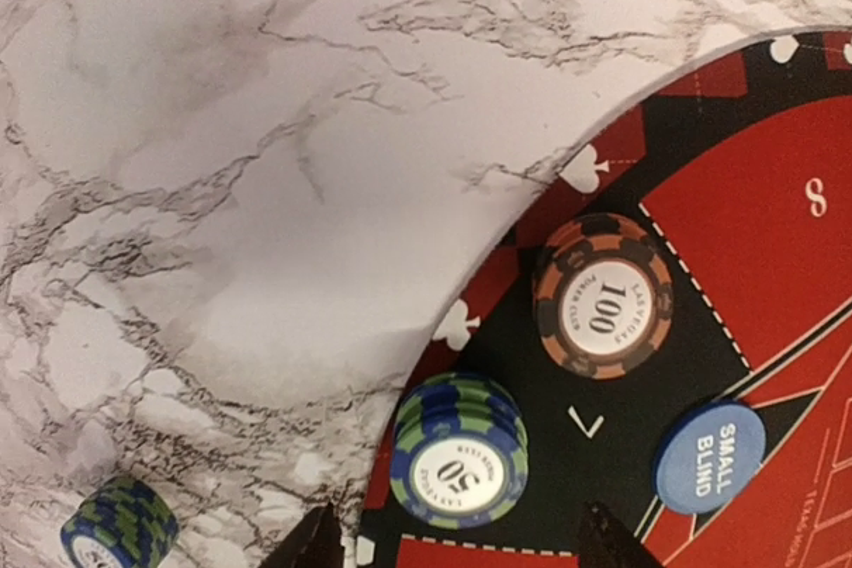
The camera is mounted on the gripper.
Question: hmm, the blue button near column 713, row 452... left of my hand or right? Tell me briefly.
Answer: Going by the photo, right.

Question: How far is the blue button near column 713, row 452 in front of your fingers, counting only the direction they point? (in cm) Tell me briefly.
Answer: It's 4.7 centimetres.

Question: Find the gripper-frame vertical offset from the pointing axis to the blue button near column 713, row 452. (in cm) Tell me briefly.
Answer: It's 3.1 centimetres down in the gripper's frame.

